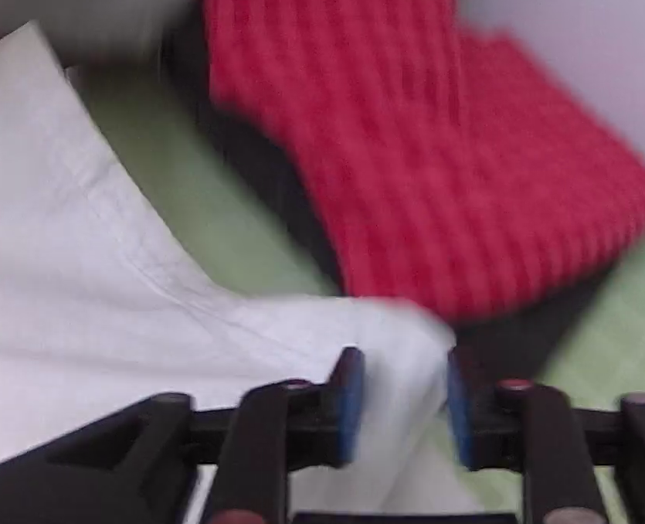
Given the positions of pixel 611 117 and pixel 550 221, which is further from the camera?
pixel 611 117

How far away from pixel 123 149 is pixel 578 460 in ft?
0.97

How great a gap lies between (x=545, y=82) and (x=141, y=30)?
9.69 inches

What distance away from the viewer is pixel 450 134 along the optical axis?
0.772 feet

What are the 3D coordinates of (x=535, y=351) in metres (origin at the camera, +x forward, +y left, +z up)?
(0.216, -0.084, -0.037)

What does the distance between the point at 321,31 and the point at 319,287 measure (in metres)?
0.12

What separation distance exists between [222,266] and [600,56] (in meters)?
0.31

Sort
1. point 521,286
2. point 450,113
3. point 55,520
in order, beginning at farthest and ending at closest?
1. point 450,113
2. point 521,286
3. point 55,520

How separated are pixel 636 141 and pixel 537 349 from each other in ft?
0.77

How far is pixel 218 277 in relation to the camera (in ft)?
0.84

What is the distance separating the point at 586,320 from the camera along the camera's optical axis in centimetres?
27.3

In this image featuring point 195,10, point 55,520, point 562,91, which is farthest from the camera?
point 562,91

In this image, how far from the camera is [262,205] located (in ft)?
0.97

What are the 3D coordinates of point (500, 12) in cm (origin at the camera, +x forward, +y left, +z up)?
(41.9, -14.1, 20.3)

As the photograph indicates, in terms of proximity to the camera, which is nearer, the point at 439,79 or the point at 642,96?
the point at 439,79

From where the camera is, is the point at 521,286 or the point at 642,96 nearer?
the point at 521,286

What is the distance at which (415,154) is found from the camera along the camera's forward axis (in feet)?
0.72

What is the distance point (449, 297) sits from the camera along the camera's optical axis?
206mm

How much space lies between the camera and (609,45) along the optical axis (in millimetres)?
355

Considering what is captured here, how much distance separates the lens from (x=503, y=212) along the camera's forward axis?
0.707ft

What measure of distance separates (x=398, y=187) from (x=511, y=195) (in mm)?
49

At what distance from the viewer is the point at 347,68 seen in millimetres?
237

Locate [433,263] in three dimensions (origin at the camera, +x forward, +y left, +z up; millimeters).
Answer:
(210, -41, -1)
